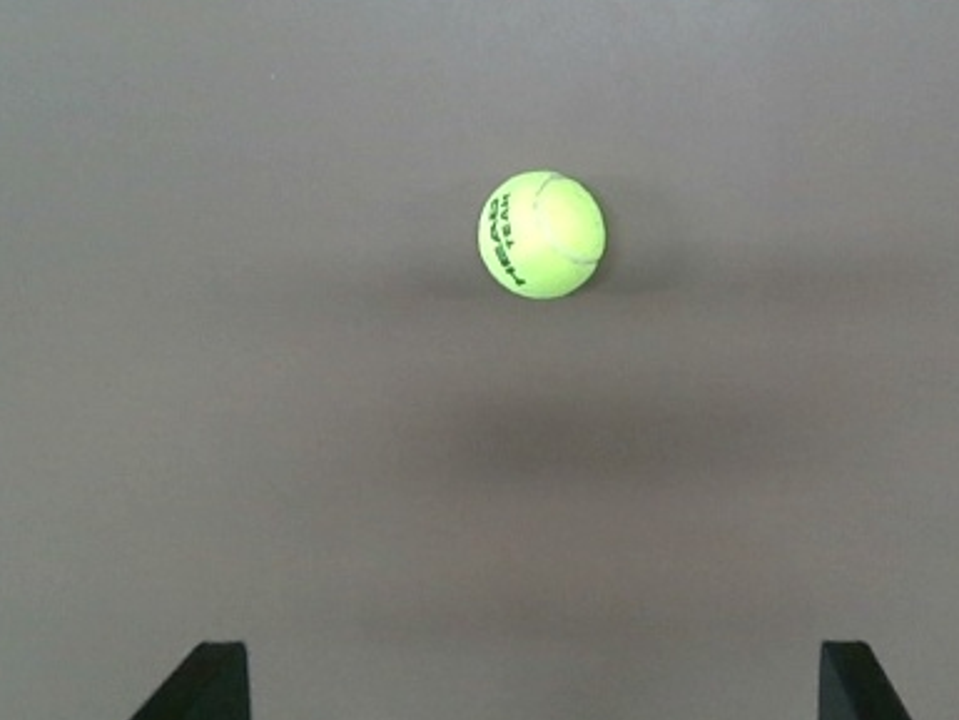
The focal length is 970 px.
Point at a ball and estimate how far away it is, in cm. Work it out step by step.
Pixel: (541, 235)
Opposite edges: (496, 188), (587, 280)
Size in pixels = sqrt((587 - 496)^2 + (280 - 188)^2) = 129 px
Actual size: about 6.6 cm
Depth = focal length * actual size / size in pixels = 970 * 6.6 / 129 = 49.6 cm
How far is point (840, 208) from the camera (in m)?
0.535
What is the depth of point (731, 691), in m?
0.600
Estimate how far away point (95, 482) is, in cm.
58.1
